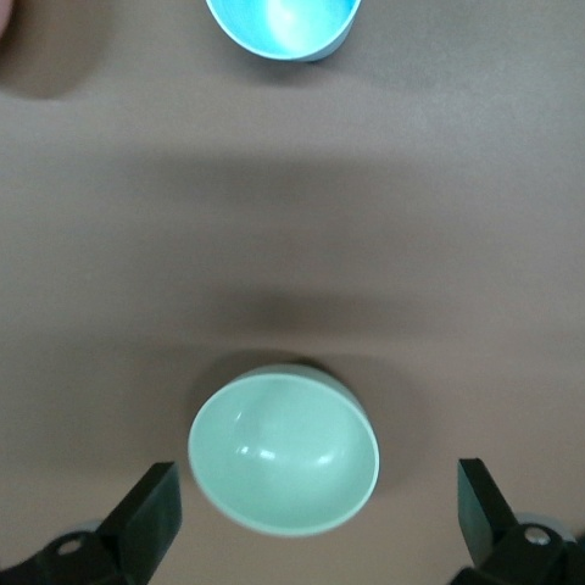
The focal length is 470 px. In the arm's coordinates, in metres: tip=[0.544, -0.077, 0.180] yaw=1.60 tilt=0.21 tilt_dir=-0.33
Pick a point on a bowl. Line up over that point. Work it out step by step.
Bowl: at (282, 441)
Going straight down, the gripper lands at: (352, 297)
Offset right in the image: about -0.058 m
Offset up in the image: about -0.121 m
Image right, in the arm's axes = (cos(yaw), sin(yaw)) = (cos(1.60), sin(1.60)) = (-0.029, 1.000)
Image up, in the arm's axes = (-sin(yaw), cos(yaw)) = (-1.000, -0.029)
Move = offset right * image right + offset up * image up = -0.058 * (-0.029, 1.000) + (-0.121) * (-1.000, -0.029) = (0.123, -0.054) m
New position = tip + move = (0.544, -0.077) + (0.123, -0.054) = (0.667, -0.131) m
Length of the move = sqrt(0.123^2 + (-0.054)^2) = 0.134 m
Already lined up (within 0.02 m)? 0.134 >= 0.02, so no
